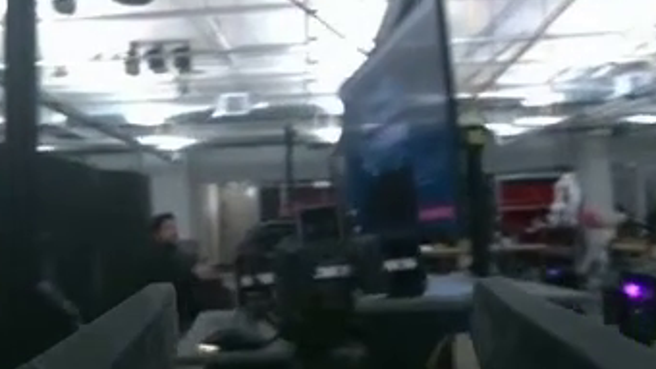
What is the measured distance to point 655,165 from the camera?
5502 millimetres

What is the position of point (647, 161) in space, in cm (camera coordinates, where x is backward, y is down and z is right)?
(-550.7, -19.0, 265.1)

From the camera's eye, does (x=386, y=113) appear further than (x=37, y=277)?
Yes

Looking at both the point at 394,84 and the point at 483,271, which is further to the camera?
the point at 483,271

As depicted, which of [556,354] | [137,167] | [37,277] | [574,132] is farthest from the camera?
[574,132]

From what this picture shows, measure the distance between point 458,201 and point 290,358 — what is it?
0.481 metres

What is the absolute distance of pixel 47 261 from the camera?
0.739 meters

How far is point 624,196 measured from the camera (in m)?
5.443

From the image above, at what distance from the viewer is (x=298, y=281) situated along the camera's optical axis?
61.1cm

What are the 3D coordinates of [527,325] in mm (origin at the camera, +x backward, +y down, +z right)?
(-89, 20, 27)

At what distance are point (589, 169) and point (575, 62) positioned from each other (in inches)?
35.08

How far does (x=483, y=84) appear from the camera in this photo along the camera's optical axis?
5.507 meters

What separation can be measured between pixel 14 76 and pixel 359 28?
4.341m

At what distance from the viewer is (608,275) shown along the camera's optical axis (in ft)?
17.333

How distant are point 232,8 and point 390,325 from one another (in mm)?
4071

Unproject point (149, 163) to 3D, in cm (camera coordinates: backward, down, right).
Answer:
(-506.2, -17.4, -147.5)

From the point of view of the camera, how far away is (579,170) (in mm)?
5484

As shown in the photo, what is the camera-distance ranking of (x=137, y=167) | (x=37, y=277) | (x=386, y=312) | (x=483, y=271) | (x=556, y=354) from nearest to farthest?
1. (x=556, y=354)
2. (x=37, y=277)
3. (x=386, y=312)
4. (x=483, y=271)
5. (x=137, y=167)

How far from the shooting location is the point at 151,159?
507.1 centimetres

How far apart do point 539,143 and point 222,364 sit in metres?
4.861

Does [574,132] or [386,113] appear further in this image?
[574,132]

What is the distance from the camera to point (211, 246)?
4.971m

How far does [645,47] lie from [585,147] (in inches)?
36.26
